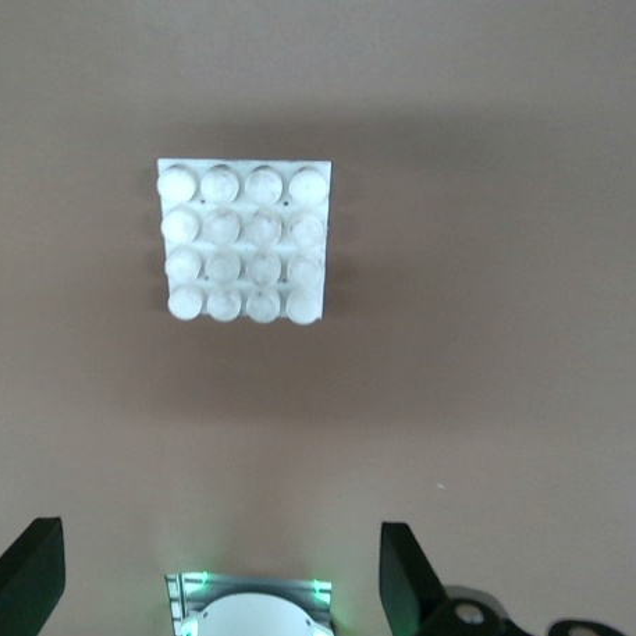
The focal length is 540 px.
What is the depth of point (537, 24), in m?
0.342
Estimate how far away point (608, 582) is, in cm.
58.6
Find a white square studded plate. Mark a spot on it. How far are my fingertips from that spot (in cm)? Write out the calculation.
Where the fingertips would meet: pixel (226, 532), depth ≈ 16.4 cm
White square studded plate: pixel (245, 221), depth ≈ 40.3 cm
Ahead = object depth − fingertip depth = 40.3 − 16.4 = 23.9 cm
Right of the fingertips ≈ -0.2 cm
Down from the fingertips ≈ -14.5 cm
Total distance = √(ahead² + right² + down²) = √(23.9² + (-0.2)² + (-14.5)²) = 28.0 cm
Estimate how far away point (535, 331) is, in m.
0.448
